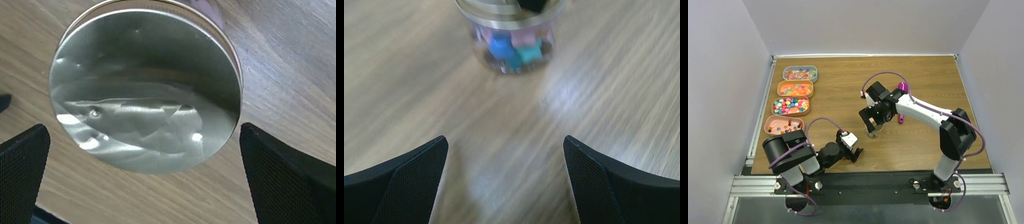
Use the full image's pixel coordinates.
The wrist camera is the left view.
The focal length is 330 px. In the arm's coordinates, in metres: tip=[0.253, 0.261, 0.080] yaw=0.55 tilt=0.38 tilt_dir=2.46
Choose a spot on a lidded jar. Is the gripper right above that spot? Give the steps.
Lidded jar: at (144, 93)
Going straight down, the gripper lands at: (142, 130)
Error right in the image ≈ 0.002 m
Error up in the image ≈ 0.022 m
Image right, in the arm's axes = (cos(yaw), sin(yaw)) = (cos(0.55), sin(0.55)) = (0.853, 0.523)
Image up, in the arm's axes = (-sin(yaw), cos(yaw)) = (-0.523, 0.853)
Move = error right × image right + error up × image up = 0.002 × (0.853, 0.523) + 0.022 × (-0.523, 0.853) = (-0.010, 0.020) m
New position = tip + move = (0.253, 0.261) + (-0.010, 0.020) = (0.243, 0.281) m
Length of the move = √((-0.010)² + 0.020²) = 0.022 m
Lined up (within 0.02 m)? 0.022 ≥ 0.02, so no
